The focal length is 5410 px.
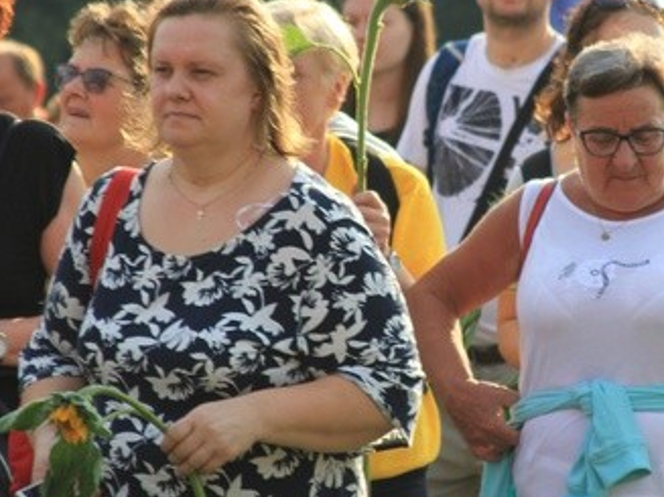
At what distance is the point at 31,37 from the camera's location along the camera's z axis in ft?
260

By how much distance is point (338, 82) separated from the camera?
43.0 feet

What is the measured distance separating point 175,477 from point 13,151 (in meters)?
2.27

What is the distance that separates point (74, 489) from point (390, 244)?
4.31 metres

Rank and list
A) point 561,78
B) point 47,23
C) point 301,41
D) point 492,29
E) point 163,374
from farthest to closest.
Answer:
1. point 47,23
2. point 492,29
3. point 561,78
4. point 301,41
5. point 163,374

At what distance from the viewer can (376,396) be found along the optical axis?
9643 millimetres

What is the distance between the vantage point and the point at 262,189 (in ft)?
32.2

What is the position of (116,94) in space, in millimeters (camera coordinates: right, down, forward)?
(-562, -403, 14141)

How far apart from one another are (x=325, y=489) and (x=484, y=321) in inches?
210

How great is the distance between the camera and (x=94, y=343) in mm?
9635

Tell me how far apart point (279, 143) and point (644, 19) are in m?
3.81

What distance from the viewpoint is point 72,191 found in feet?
38.4

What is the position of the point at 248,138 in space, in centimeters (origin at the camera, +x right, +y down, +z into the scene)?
(-15, -20, 994)

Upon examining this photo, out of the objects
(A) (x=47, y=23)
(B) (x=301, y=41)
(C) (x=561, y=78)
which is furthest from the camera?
(A) (x=47, y=23)

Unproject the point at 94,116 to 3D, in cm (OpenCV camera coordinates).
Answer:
(-62, -35, 1420)

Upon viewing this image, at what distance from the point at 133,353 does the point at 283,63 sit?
0.81 metres

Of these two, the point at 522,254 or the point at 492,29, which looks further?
the point at 492,29

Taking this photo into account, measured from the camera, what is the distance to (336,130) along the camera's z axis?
13.8 meters

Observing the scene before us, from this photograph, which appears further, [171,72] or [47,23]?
[47,23]

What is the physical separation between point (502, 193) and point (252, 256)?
6274mm

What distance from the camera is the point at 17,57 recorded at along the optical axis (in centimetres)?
2063

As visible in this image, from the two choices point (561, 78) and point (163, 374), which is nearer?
point (163, 374)

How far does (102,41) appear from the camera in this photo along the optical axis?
14179 millimetres
